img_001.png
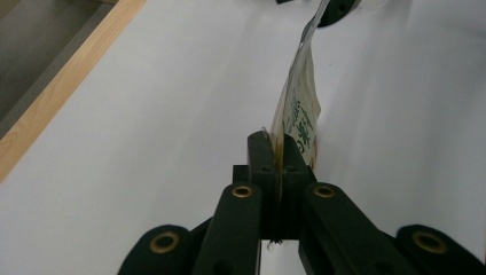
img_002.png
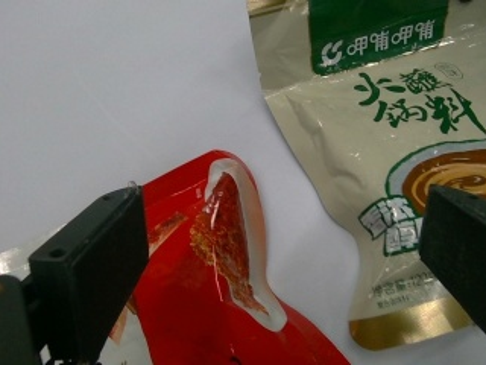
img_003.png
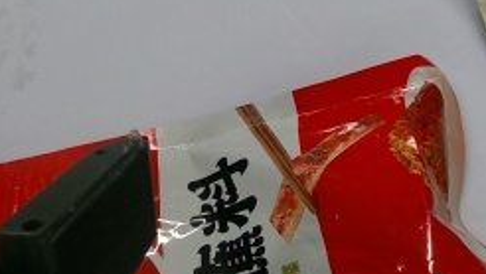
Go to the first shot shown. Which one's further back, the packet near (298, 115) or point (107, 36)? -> Looks like point (107, 36).
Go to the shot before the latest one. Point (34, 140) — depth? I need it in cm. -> Its depth is about 19.9 cm.
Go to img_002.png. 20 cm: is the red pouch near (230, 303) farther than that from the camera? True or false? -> false
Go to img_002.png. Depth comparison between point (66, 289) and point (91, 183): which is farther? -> That would be point (91, 183).
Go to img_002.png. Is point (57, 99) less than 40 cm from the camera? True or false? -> true
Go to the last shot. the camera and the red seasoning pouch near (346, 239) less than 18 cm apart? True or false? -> true
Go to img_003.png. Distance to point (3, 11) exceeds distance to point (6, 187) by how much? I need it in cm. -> 10.8 cm.
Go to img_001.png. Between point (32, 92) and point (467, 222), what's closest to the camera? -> I'd say point (467, 222).
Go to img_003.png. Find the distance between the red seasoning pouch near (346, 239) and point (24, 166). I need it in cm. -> roughly 13.2 cm
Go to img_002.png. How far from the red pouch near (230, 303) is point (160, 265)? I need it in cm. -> Around 3.0 cm, point to point.
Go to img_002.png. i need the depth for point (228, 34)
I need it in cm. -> 21.6 cm.
